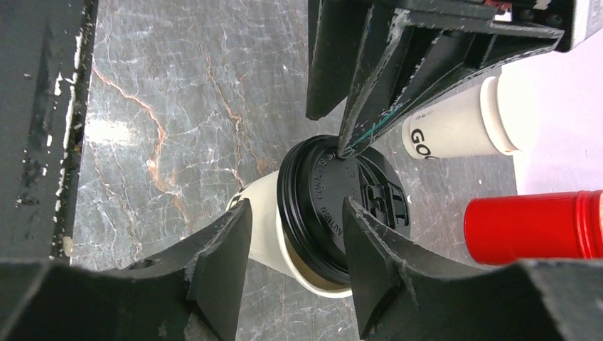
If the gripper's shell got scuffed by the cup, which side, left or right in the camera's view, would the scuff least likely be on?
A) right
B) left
B) left
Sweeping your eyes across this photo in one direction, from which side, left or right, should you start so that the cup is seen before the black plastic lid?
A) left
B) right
B) right
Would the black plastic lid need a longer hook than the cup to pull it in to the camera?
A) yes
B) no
B) no
